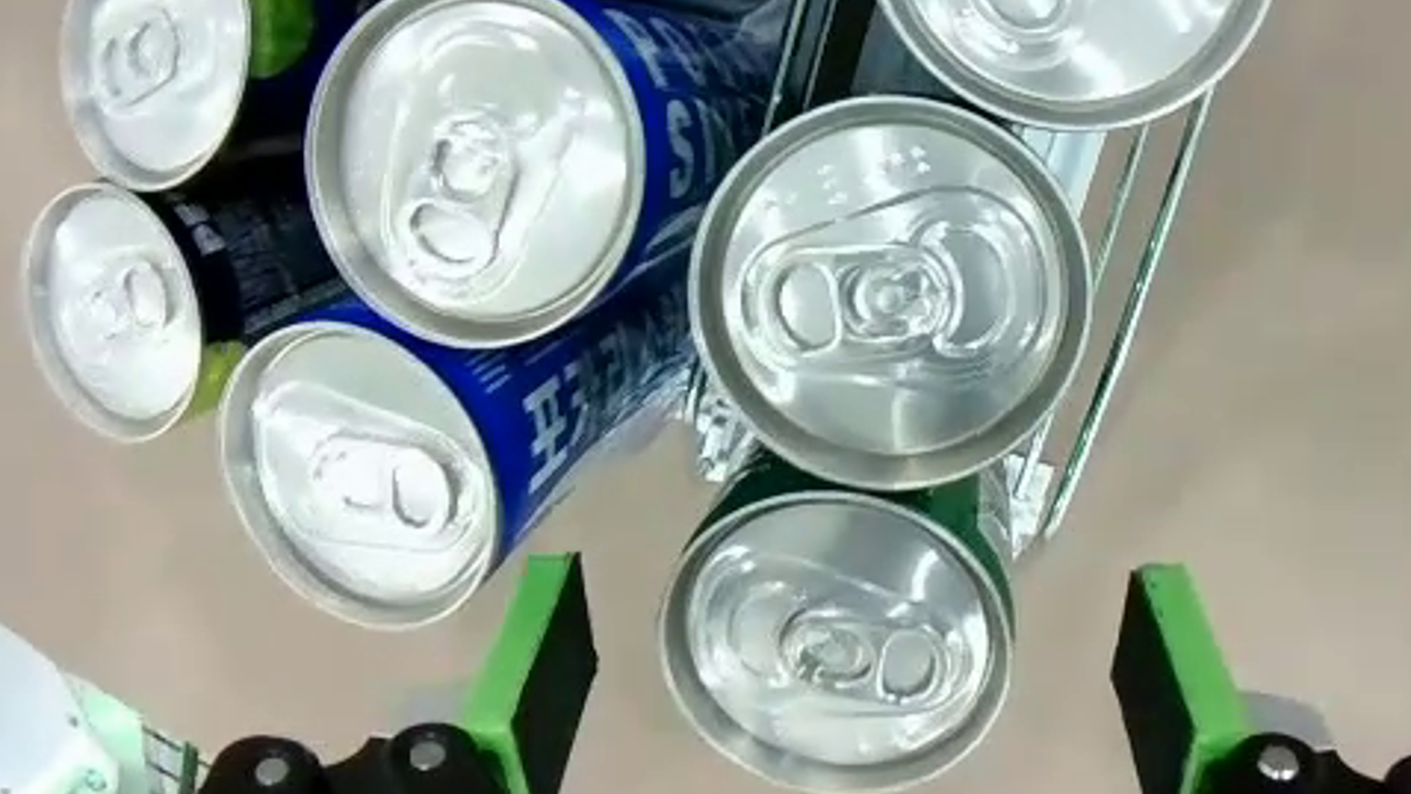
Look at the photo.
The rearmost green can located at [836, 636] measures 52 mm across.
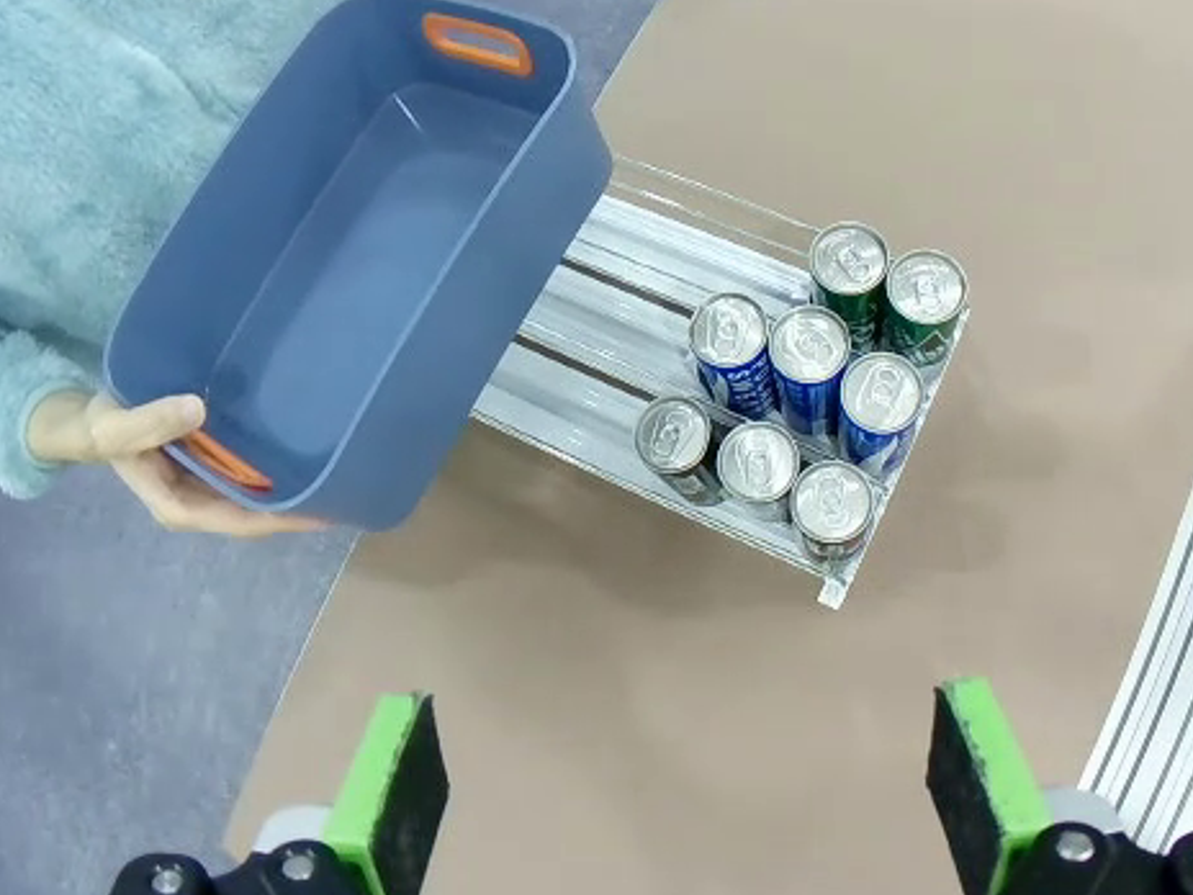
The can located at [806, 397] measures 41 mm across.
